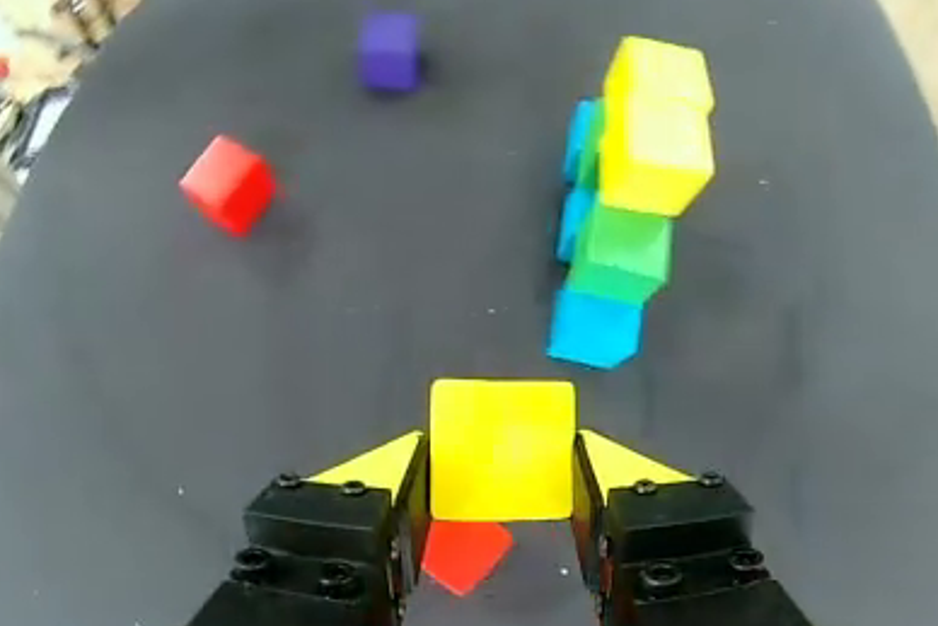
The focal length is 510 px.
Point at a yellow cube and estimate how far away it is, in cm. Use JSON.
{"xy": [499, 433], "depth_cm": 10.4}
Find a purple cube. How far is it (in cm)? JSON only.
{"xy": [388, 47], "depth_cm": 23.8}
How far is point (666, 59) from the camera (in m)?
0.176
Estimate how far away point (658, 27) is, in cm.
31.8
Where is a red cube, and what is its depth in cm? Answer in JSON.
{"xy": [230, 184], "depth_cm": 19.6}
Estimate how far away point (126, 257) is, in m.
0.204
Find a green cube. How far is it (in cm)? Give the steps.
Location: (624, 245)
Edges: (579, 246), (667, 264)
Size in pixels = √((667 - 579)² + (264 - 246)²) = 90 px
Actual size ≈ 3.2 cm
Distance = focal length · actual size / size in pixels = 510 · 3.2 / 90 = 18.1 cm
